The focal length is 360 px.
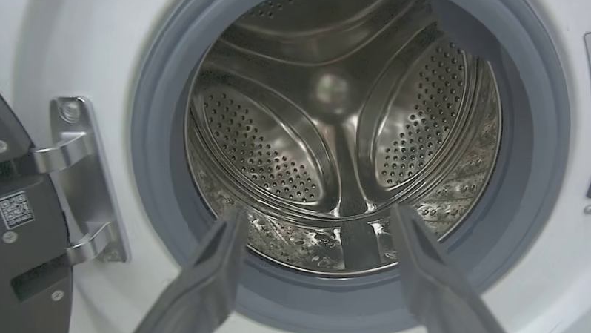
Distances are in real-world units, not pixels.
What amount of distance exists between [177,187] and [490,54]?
279mm

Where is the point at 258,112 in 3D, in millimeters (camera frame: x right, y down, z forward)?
(-67, -98, 685)

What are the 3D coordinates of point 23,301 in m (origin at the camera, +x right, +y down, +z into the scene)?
(-0.186, 0.092, 0.253)

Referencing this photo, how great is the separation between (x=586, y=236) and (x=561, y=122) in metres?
0.12

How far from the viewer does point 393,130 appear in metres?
0.69

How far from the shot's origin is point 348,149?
0.70m

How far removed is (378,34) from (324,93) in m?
0.13

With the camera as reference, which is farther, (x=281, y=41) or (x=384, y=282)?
(x=281, y=41)

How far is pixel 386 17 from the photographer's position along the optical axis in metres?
0.59

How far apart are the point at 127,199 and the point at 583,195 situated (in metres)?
0.38

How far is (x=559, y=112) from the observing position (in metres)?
0.26

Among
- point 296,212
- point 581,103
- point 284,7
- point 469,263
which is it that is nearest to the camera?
point 581,103

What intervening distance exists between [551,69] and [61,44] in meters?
0.34

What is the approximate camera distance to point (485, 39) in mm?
277

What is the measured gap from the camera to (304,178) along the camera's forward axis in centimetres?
73.3

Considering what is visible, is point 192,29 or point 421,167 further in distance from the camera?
point 421,167

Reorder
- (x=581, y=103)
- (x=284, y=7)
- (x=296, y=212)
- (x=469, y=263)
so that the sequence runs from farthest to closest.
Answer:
1. (x=296, y=212)
2. (x=284, y=7)
3. (x=469, y=263)
4. (x=581, y=103)

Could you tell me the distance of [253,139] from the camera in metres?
0.72

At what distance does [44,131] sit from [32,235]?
0.08m

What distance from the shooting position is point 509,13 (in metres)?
0.23

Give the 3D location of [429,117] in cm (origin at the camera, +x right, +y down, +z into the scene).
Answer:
(25.2, -9.2, 67.7)

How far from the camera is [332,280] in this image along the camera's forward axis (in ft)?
1.36

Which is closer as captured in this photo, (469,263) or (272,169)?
(469,263)
